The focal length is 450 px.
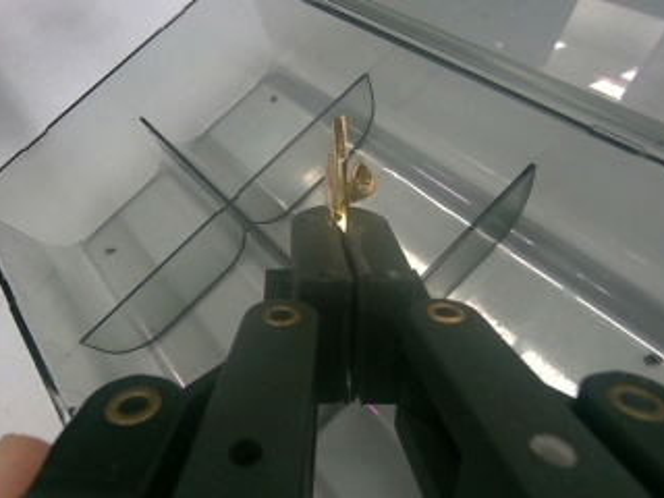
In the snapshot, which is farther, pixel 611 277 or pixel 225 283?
pixel 225 283

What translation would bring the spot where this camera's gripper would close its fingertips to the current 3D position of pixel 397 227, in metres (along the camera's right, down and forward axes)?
(0.019, -0.013, 0.030)

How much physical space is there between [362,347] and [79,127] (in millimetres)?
125

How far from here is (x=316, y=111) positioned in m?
0.173

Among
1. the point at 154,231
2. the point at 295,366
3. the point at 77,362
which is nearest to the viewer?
the point at 295,366

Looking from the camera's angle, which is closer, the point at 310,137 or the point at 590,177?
the point at 590,177

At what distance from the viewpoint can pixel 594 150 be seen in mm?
138

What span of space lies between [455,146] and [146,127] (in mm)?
110

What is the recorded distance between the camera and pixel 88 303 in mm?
158

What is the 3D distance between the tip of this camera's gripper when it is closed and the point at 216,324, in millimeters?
52

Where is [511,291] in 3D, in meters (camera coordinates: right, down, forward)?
(0.049, 0.012, 0.126)

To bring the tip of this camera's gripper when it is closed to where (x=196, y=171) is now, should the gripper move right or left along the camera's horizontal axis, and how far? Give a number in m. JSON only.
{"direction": "left", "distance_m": 0.050}

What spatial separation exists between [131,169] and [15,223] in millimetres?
44

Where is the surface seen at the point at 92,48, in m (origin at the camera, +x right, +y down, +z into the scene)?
(-0.129, -0.108, 0.234)

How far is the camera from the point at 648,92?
0.468 ft

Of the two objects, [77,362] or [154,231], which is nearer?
[77,362]

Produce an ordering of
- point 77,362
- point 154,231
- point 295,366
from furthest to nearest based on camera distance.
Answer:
point 154,231 → point 77,362 → point 295,366

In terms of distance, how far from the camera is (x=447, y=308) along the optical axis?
0.073 m

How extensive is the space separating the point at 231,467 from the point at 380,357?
39mm

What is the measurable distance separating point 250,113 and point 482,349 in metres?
0.148

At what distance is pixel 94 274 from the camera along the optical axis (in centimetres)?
16.6

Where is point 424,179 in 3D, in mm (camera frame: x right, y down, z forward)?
(30, -22, 148)

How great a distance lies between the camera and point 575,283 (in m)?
0.123

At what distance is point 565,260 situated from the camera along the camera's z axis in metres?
0.127

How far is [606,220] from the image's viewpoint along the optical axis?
129mm

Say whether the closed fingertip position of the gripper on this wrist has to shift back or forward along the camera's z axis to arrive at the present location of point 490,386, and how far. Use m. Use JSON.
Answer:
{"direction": "back", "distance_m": 0.056}

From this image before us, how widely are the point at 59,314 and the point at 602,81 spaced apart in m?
0.184
